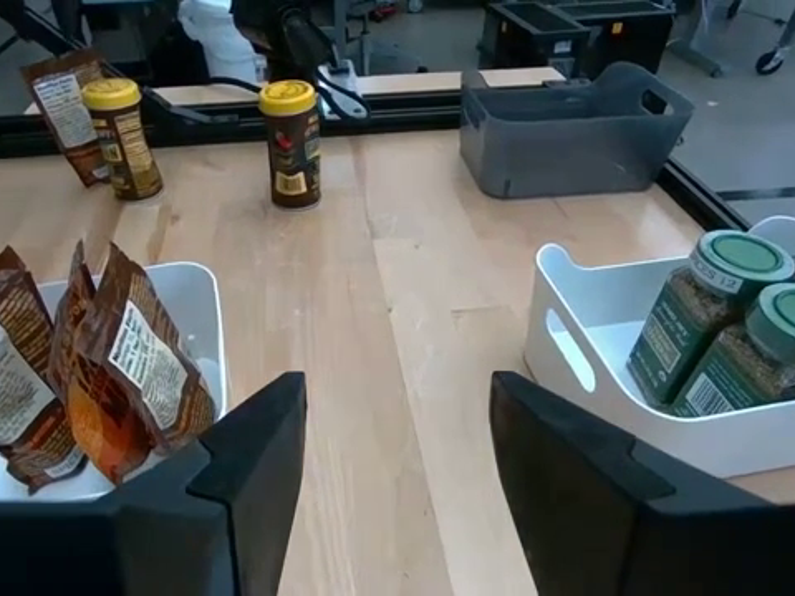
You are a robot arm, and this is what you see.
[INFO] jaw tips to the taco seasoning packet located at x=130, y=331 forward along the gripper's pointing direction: 134 millimeters.
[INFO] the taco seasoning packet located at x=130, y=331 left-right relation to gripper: Left.
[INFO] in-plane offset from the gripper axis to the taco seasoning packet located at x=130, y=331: Left: 114 millimeters, then down: 47 millimeters.
